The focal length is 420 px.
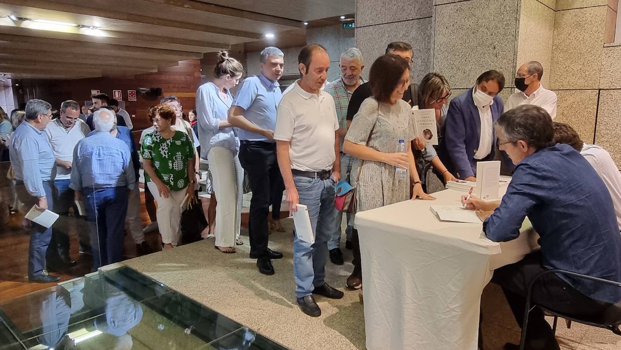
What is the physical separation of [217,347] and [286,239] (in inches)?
64.8

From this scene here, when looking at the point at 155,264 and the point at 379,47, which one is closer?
the point at 155,264

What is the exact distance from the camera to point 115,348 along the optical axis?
7.64ft

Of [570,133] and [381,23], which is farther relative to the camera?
[381,23]

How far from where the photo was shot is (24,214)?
2.92m

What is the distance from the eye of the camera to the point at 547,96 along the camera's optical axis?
3.37m

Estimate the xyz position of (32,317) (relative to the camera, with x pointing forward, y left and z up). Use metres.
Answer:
(2.71, 1.76, -0.91)

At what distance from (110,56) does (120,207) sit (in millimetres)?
2644

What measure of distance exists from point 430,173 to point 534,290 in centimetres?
226

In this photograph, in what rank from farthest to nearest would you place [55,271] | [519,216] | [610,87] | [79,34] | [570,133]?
[79,34] → [610,87] → [55,271] → [570,133] → [519,216]

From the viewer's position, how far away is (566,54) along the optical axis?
3.83m

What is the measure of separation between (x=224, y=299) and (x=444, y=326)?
5.00 feet

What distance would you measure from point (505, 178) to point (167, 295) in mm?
2376

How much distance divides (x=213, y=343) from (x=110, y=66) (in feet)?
13.0

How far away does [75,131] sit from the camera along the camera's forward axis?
3.21m

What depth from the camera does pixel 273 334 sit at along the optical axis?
227cm

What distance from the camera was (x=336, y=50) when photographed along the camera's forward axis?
797 centimetres

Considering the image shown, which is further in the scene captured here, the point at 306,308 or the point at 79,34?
the point at 79,34

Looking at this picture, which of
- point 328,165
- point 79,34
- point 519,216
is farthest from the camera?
point 79,34

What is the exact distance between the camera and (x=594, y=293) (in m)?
1.54

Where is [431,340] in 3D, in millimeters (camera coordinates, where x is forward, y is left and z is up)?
(1738, -502, -688)

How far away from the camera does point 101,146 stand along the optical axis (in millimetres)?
3258

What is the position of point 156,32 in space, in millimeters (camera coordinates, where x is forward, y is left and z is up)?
(5007, 1799, 1665)
